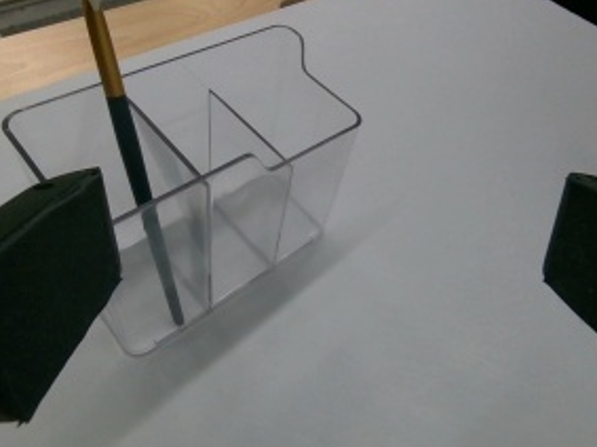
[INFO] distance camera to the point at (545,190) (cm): 32
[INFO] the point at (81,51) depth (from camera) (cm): 38
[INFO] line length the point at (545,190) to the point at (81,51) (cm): 38
